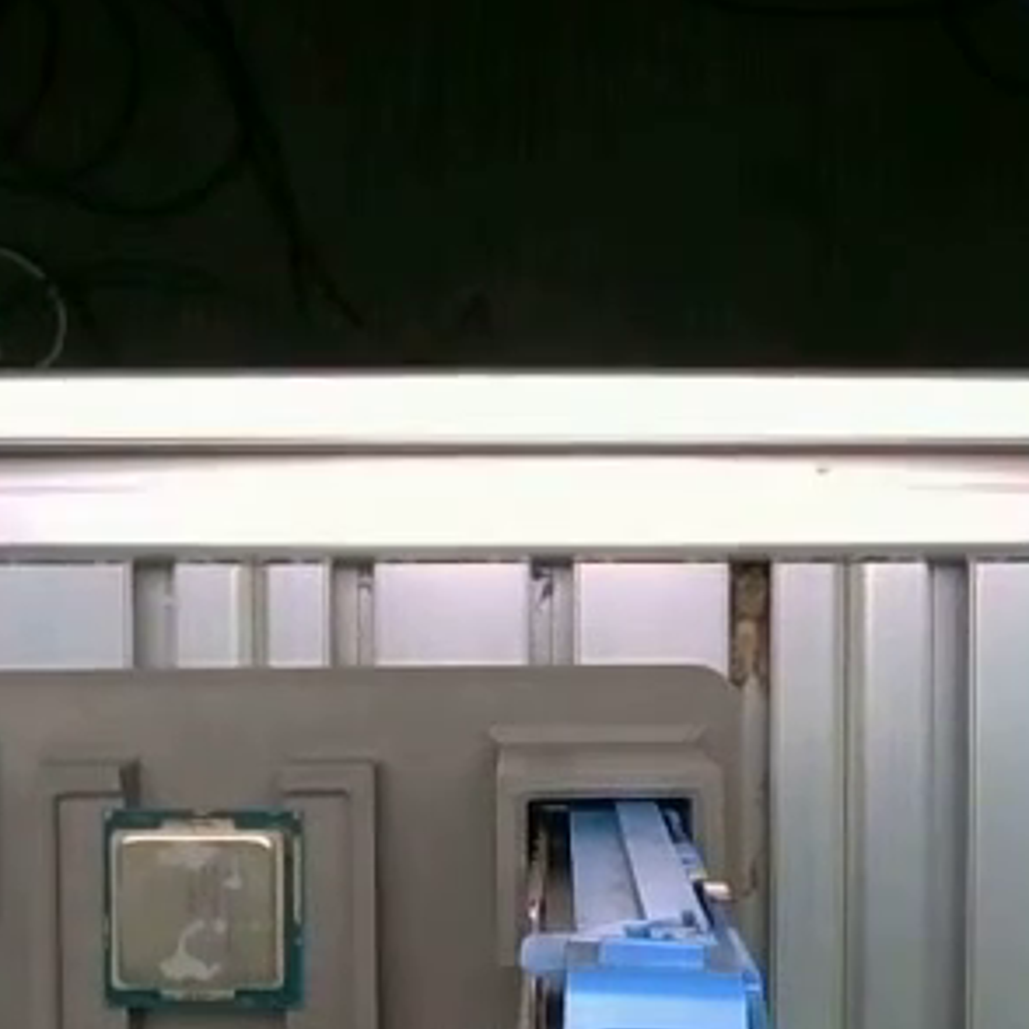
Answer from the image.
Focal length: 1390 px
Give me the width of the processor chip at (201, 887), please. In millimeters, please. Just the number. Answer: 35
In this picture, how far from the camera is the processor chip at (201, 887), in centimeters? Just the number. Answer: 25.6
